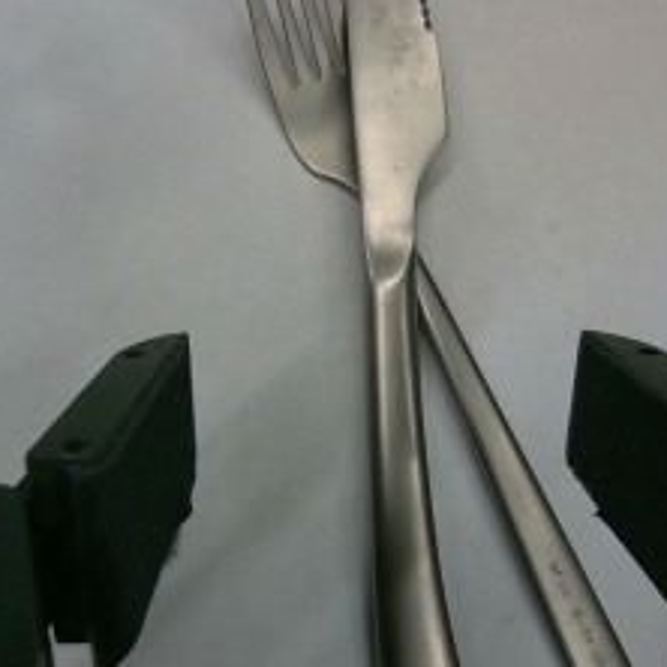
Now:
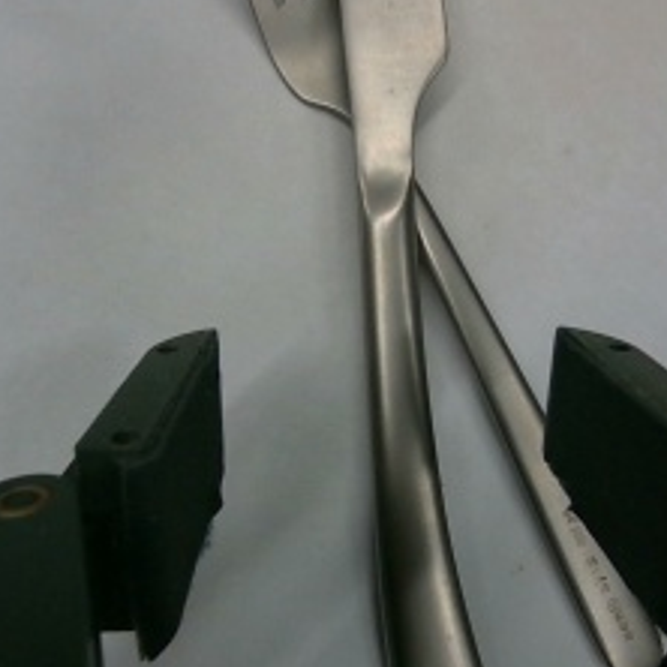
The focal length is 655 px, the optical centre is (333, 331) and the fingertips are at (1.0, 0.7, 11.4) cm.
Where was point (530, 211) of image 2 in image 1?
[520, 282]
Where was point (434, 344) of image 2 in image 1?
[431, 403]
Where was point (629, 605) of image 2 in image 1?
[612, 655]
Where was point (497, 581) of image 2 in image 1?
[485, 631]
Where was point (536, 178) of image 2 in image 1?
[526, 252]
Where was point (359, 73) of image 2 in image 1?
[366, 151]
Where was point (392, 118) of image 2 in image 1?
[396, 193]
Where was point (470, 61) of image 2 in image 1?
[466, 143]
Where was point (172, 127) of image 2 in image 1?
[191, 193]
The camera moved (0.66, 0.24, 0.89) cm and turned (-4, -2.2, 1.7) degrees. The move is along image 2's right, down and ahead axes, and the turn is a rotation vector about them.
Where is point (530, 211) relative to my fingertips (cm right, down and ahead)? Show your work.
Same point in image 1: (520, 282)
Lens distortion: small
With the camera's turn undone = (520, 282) rotated by (4, 2.2, -1.7) degrees = (547, 229)
Disparity in y = 229 − 211 = 18 px
Pixels from centre = 229 − 331 = -102 px
Depth = (focal length × move down − pixels from centre × move ahead) / disparity = (655 × 0.24 − (-102) × 0.89) / 18 = (157.2 − (-90.78)) / 18 = 247.98 / 18 = 13.8 cm
Right of the camera = (x − centre x) × depth / focal length = (530 − 333) × 13.8 / 655 = 4.2 cm
Down from the camera = (y − centre y) × depth / focal length = (211 − 331) × 13.8 / 655 = -2.5 cm
Offset = (right, down, depth) − fingertips = (4.2, -2.5, 13.8) − (1.0, 0.7, 11.4) = (3.2, -3.2, 2.4) cm
Would closing now pinch that exact spot? no
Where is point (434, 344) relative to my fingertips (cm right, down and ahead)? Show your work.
Same point in image 1: (431, 403)
Lens distortion: small
With the camera's turn undone = (431, 403) rotated by (4, 2.2, -1.7) degrees = (458, 354)
Disparity in x = 458 − 434 = 24 px
Pixels from centre = 458 − 333 = 125 px
Depth = (focal length × move right − pixels from centre × move ahead) / disparity = (655 × 0.66 − 125 × 0.89) / 24 = (432.3 − 111.25) / 24 = 321.05 / 24 = 13.4 cm
Right of the camera = (x − centre x) × depth / focal length = (434 − 333) × 13.4 / 655 = 2.1 cm
Down from the camera = (y − centre y) × depth / focal length = (344 − 331) × 13.4 / 655 = 0.3 cm
Offset = (right, down, depth) − fingertips = (2.1, 0.3, 13.4) − (1.0, 0.7, 11.4) = (1.1, -0.4, 2.0) cm
Would closing now pinch that exact spot? no
